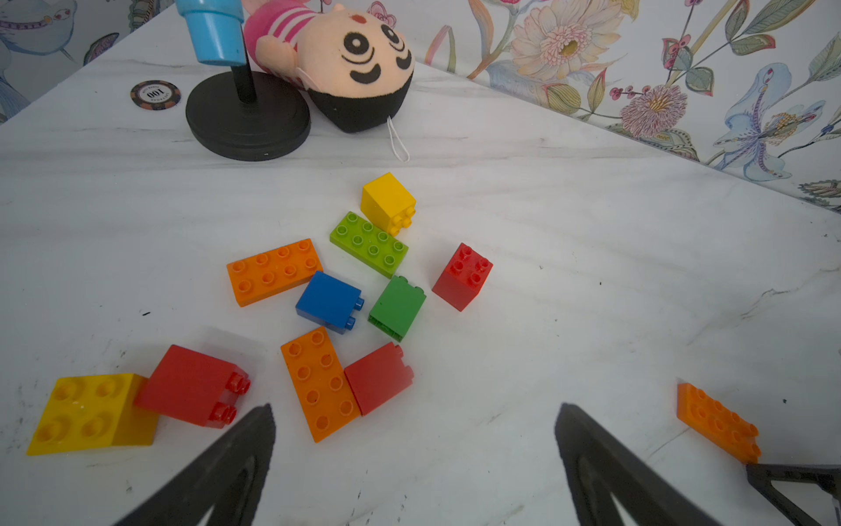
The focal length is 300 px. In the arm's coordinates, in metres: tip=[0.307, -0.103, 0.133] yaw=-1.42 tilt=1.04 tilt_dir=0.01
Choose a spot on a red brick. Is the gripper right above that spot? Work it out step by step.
Red brick: at (379, 384)
Going straight down, the gripper lands at: (372, 437)
Error right in the image: about 0.000 m
Error up in the image: about 0.029 m
Image right, in the arm's axes = (cos(yaw), sin(yaw)) = (cos(-1.42), sin(-1.42)) = (0.150, -0.989)
Image up, in the arm's axes = (-sin(yaw), cos(yaw)) = (0.989, 0.150)
Move = error right * image right + error up * image up = 0.000 * (0.150, -0.989) + 0.029 * (0.989, 0.150) = (0.029, 0.004) m
Goal = tip + move = (0.307, -0.103) + (0.029, 0.004) = (0.336, -0.099) m
Length of the move = sqrt(0.029^2 + 0.004^2) = 0.029 m
Lined up (within 0.02 m)? 0.029 >= 0.02, so no
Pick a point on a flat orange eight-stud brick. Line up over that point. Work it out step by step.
Flat orange eight-stud brick: at (317, 382)
Going straight down, the gripper lands at: (372, 437)
Error right in the image: about -0.041 m
Error up in the image: about 0.029 m
Image right, in the arm's axes = (cos(yaw), sin(yaw)) = (cos(-1.42), sin(-1.42)) = (0.150, -0.989)
Image up, in the arm's axes = (-sin(yaw), cos(yaw)) = (0.989, 0.150)
Move = error right * image right + error up * image up = -0.041 * (0.150, -0.989) + 0.029 * (0.989, 0.150) = (0.023, 0.045) m
Goal = tip + move = (0.307, -0.103) + (0.023, 0.045) = (0.330, -0.058) m
Length of the move = sqrt(0.023^2 + 0.045^2) = 0.051 m
Already lined up (within 0.02 m)? 0.051 >= 0.02, so no
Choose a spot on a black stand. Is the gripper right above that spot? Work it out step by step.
Black stand: at (247, 119)
Going straight down, the gripper lands at: (372, 437)
Error right in the image: about -0.141 m
Error up in the image: about 0.245 m
Image right, in the arm's axes = (cos(yaw), sin(yaw)) = (cos(-1.42), sin(-1.42)) = (0.150, -0.989)
Image up, in the arm's axes = (-sin(yaw), cos(yaw)) = (0.989, 0.150)
Move = error right * image right + error up * image up = -0.141 * (0.150, -0.989) + 0.245 * (0.989, 0.150) = (0.221, 0.176) m
Goal = tip + move = (0.307, -0.103) + (0.221, 0.176) = (0.528, 0.073) m
Length of the move = sqrt(0.221^2 + 0.176^2) = 0.283 m
Lined up (within 0.02 m)? 0.283 >= 0.02, so no
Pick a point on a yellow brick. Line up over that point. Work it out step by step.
Yellow brick: at (92, 413)
Going straight down, the gripper lands at: (372, 437)
Error right in the image: about -0.142 m
Error up in the image: about 0.007 m
Image right, in the arm's axes = (cos(yaw), sin(yaw)) = (cos(-1.42), sin(-1.42)) = (0.150, -0.989)
Image up, in the arm's axes = (-sin(yaw), cos(yaw)) = (0.989, 0.150)
Move = error right * image right + error up * image up = -0.142 * (0.150, -0.989) + 0.007 * (0.989, 0.150) = (-0.014, 0.141) m
Goal = tip + move = (0.307, -0.103) + (-0.014, 0.141) = (0.293, 0.038) m
Length of the move = sqrt((-0.014)^2 + 0.141^2) = 0.142 m
Already lined up (within 0.02 m)? 0.142 >= 0.02, so no
